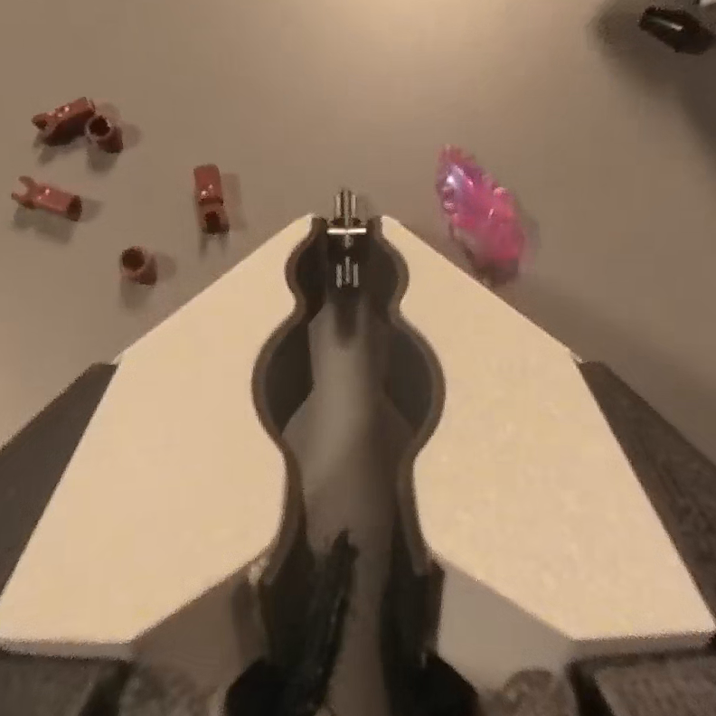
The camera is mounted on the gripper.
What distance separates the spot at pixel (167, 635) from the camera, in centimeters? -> 6.7 cm
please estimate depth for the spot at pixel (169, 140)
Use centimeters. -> 16.0 cm
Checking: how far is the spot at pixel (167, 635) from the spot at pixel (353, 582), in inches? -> 3.0 in
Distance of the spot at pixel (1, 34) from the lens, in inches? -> 6.6 in
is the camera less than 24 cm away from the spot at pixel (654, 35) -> yes
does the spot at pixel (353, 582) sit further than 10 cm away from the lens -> yes
